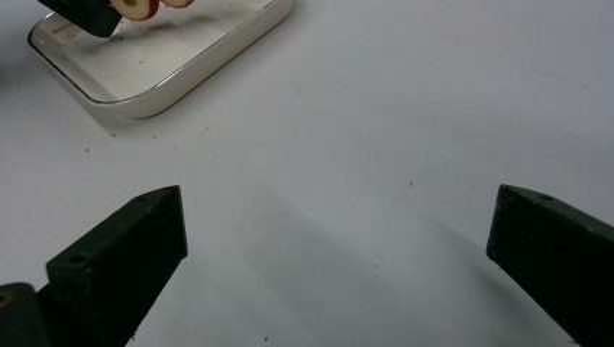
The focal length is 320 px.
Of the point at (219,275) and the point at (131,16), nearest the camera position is the point at (219,275).
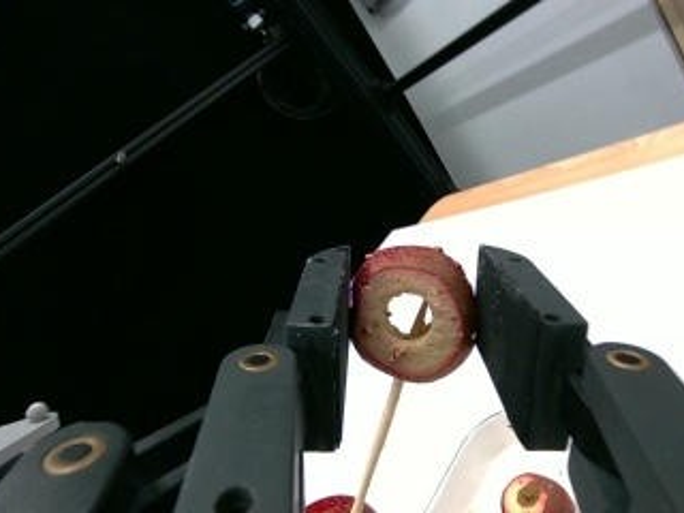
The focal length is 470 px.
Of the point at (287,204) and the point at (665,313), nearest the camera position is the point at (665,313).
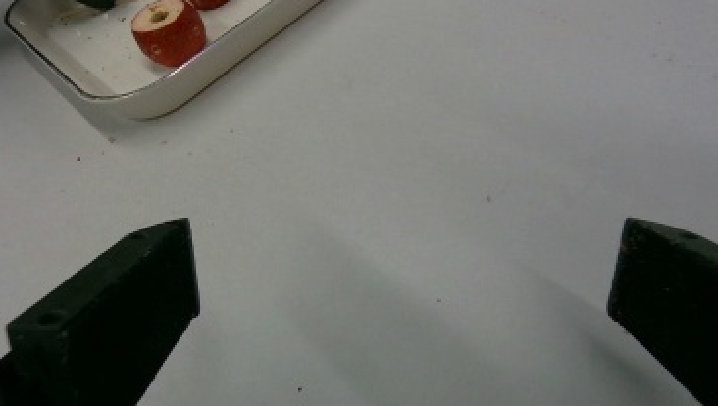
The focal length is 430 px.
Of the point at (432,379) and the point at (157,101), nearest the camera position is the point at (432,379).
